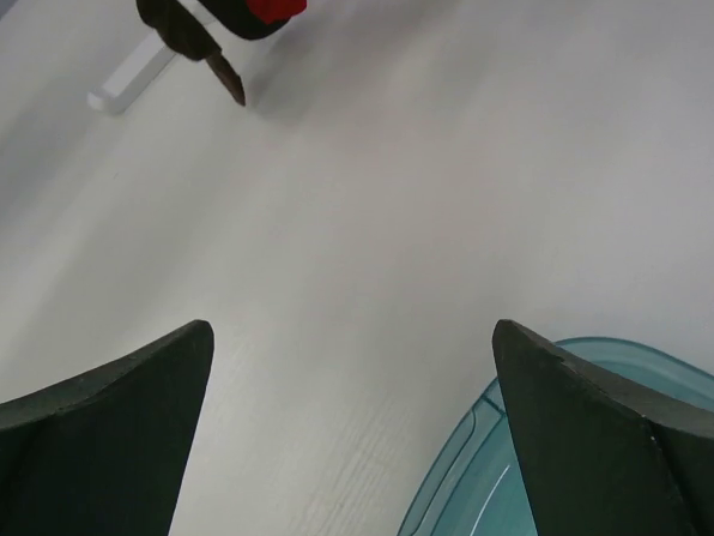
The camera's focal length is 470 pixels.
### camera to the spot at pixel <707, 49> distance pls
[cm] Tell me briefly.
The spot at pixel <707, 49> sits 40.4 centimeters from the camera.

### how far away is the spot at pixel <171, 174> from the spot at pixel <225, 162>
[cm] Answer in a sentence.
The real-world distance between the spot at pixel <225, 162> and the spot at pixel <171, 174> is approximately 6.0 centimeters.

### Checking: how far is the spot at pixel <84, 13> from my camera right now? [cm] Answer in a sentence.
The z-distance from the camera to the spot at pixel <84, 13> is 61.5 centimeters.

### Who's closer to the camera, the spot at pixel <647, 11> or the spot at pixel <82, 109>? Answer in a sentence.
Checking the spot at pixel <647, 11> against the spot at pixel <82, 109>, the one with less depth is the spot at pixel <647, 11>.

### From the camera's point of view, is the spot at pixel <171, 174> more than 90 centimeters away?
No.

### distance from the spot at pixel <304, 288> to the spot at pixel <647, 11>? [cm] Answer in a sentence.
The vector from the spot at pixel <304, 288> to the spot at pixel <647, 11> has a length of 40.9 centimeters.

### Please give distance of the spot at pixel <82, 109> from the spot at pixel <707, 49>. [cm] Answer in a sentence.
The estimated distance from the spot at pixel <707, 49> to the spot at pixel <82, 109> is 64.9 centimeters.

